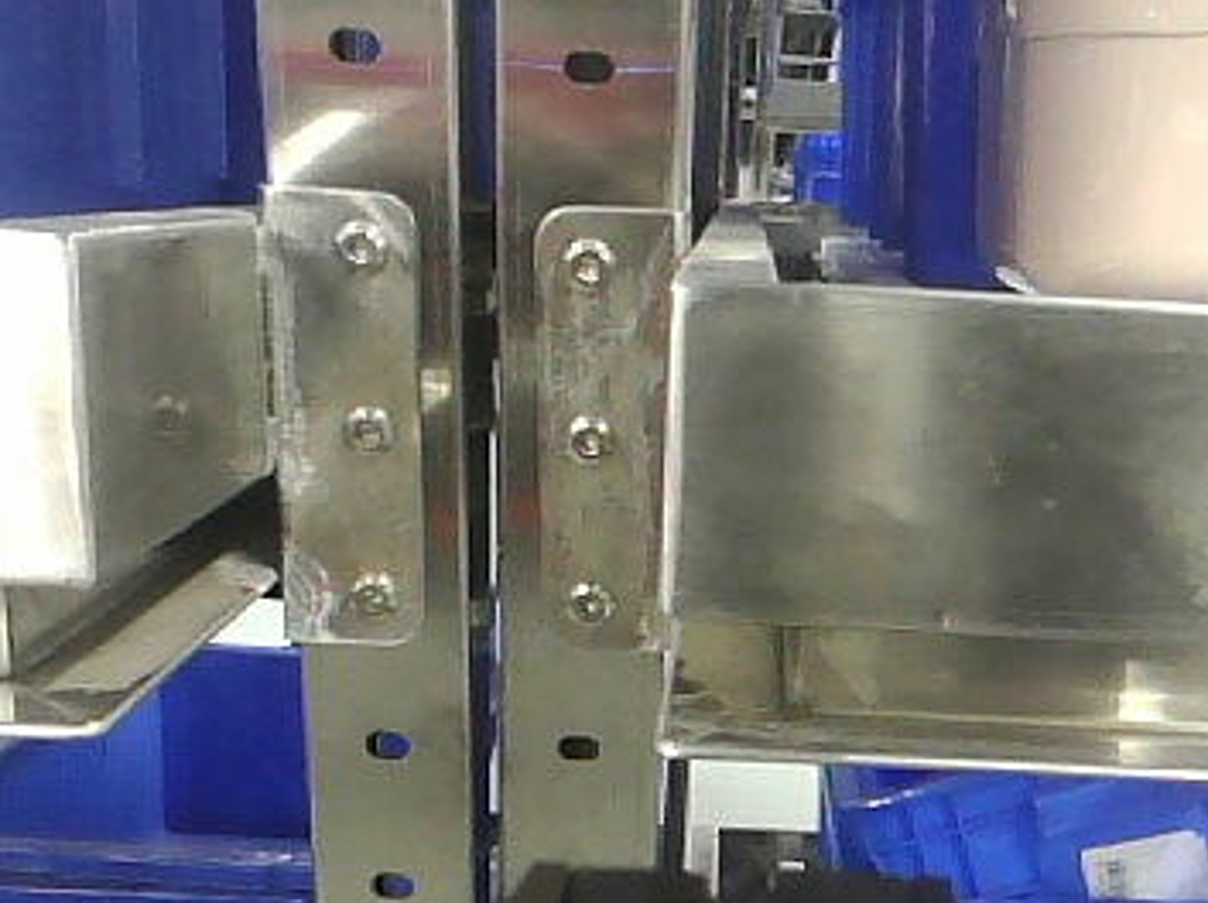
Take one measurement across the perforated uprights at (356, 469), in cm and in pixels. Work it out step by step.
Actual size ≈ 5.4 cm
Opposite edges: (282, 476), (483, 459)
Size in the image = √((483 - 282)² + (476 - 459)²) = 202 px
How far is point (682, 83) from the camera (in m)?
0.418
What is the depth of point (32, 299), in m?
0.307
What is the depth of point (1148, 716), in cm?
35.1
